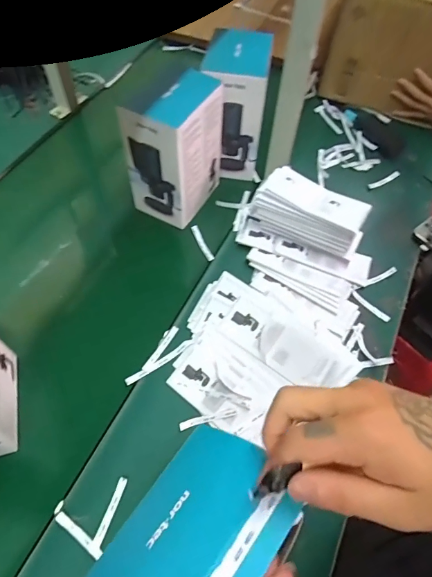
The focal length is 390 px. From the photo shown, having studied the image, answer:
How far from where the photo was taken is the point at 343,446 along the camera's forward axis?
0.697ft

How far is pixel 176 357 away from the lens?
0.632 meters

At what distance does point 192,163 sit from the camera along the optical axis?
0.689m

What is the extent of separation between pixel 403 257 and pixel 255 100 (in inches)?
16.05

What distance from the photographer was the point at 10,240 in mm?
1327

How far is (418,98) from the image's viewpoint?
896 millimetres

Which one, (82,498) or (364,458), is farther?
(82,498)

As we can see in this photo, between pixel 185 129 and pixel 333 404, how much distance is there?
495 millimetres

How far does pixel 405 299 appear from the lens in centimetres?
70.3

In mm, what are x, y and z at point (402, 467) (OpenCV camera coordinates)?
(98, 94, 205)

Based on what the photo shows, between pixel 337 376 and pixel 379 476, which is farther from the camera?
pixel 337 376

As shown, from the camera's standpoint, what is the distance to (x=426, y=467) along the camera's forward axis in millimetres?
203

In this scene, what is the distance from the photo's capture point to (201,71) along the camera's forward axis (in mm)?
683

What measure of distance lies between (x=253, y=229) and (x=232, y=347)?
0.262 meters

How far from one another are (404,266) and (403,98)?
441mm

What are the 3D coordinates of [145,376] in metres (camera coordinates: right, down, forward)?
(-0.111, 0.139, 0.616)

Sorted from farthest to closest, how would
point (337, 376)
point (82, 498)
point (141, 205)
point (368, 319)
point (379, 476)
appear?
1. point (141, 205)
2. point (368, 319)
3. point (337, 376)
4. point (82, 498)
5. point (379, 476)

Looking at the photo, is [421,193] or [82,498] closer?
[82,498]

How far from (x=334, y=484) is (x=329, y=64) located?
1015 mm

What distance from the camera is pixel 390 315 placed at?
0.682 metres

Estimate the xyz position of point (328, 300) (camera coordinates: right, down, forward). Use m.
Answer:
(0.198, 0.021, 0.690)

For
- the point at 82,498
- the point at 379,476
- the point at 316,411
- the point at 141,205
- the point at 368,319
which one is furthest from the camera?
the point at 141,205

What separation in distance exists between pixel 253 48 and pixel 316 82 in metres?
0.407
